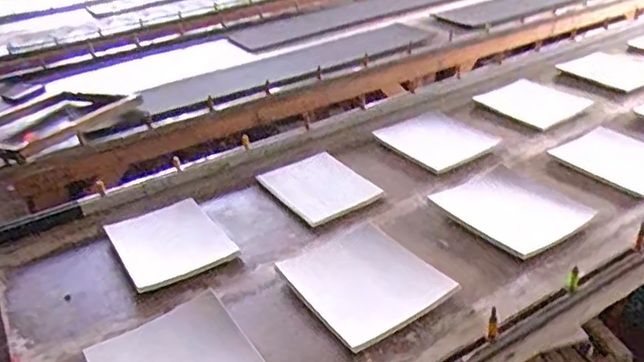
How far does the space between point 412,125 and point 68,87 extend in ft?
4.033

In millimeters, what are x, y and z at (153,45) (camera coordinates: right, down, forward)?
(-687, -551, 2427)

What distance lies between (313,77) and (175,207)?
2.762 ft

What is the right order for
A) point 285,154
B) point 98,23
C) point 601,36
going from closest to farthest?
point 285,154 < point 601,36 < point 98,23

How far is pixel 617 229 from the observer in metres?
1.142

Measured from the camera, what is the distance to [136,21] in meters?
2.686

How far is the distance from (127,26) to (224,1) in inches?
17.75

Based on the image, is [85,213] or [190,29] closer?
[85,213]

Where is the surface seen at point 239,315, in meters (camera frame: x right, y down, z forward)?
(-0.145, 0.238, 1.058)

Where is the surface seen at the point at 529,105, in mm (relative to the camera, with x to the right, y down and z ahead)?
(610, -221, 1729)

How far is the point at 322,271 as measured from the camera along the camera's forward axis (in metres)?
1.132

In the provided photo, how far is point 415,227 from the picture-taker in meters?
1.229

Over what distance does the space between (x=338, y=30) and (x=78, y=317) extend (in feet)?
5.687

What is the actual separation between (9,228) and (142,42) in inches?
55.47

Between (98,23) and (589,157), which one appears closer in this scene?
(589,157)

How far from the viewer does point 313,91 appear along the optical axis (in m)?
2.036

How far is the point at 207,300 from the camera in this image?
1.063 metres

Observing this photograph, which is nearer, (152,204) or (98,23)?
(152,204)

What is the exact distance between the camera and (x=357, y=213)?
1279 mm

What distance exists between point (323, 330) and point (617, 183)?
30.15 inches

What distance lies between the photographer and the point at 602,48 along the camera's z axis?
1918 mm

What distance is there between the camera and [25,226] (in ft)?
4.252

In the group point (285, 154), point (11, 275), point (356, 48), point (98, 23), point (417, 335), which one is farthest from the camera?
point (98, 23)
